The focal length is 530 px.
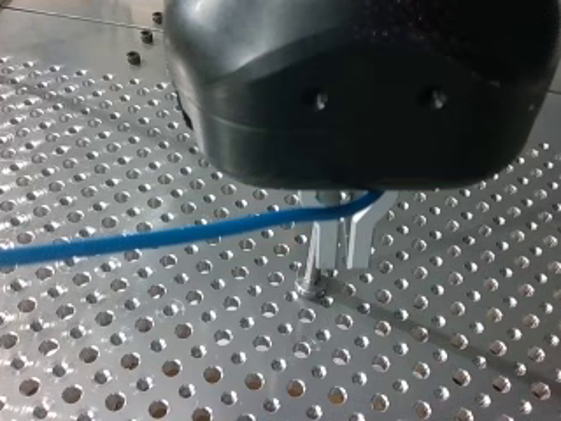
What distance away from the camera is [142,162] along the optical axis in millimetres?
345

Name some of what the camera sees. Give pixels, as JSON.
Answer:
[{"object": "blue cable", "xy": [142, 239]}]

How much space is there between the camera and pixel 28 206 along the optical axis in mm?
317

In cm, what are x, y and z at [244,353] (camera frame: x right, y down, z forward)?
(-1.8, 7.1, 26.3)

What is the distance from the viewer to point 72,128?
36.2 cm

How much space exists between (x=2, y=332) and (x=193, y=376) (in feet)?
0.316

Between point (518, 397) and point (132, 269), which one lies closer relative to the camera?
point (518, 397)

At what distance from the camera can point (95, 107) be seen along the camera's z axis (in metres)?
0.377

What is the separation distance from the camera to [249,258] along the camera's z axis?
0.301 metres

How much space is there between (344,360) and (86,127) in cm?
23.0

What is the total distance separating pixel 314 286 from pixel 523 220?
0.480ft

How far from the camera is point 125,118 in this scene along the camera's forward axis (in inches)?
14.64

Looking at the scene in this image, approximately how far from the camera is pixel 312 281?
282 millimetres

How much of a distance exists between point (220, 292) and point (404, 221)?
12.1cm

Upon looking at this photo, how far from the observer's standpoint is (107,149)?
1.150ft

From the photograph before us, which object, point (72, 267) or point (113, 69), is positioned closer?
point (72, 267)

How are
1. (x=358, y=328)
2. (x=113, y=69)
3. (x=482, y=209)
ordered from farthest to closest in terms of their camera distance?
(x=113, y=69)
(x=482, y=209)
(x=358, y=328)

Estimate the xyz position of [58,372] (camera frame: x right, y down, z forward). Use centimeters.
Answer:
(-10.4, 7.6, 25.3)
